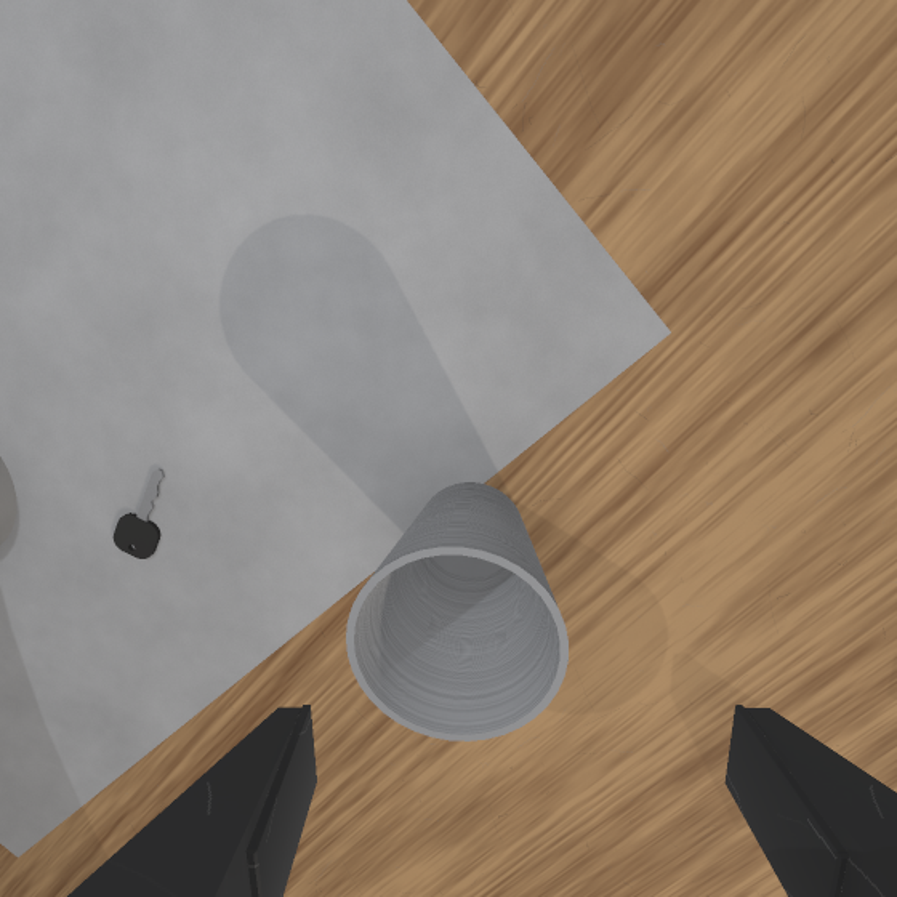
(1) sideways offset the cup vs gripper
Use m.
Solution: 0.009 left
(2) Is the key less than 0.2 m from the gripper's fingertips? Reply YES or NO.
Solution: NO
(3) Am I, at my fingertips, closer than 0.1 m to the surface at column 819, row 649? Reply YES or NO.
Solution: NO
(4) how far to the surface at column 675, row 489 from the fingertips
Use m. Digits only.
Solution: 0.215
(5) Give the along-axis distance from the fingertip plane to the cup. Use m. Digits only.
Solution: 0.159
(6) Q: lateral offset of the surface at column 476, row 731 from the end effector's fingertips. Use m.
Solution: 0.004 left
